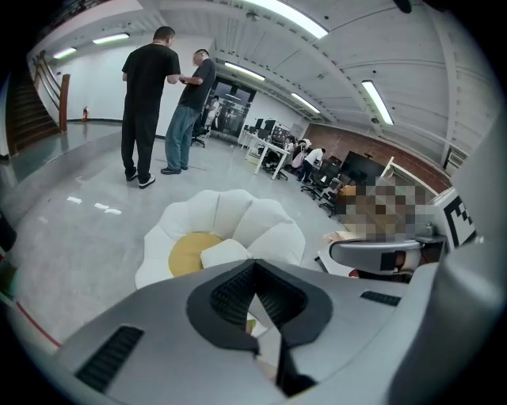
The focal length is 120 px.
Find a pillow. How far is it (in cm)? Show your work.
Position in the image: (223, 253)
Endpoints: (200, 257), (244, 247)
Apparent size = sqrt((244 - 200)^2 + (257 - 247)^2) = 45 px
Physical size ≈ 21.5 cm
Depth = focal length * physical size / apparent size = 120 * 21.5 / 45 = 57.3 cm
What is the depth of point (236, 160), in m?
2.96
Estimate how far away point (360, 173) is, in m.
2.47
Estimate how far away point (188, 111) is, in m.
1.11
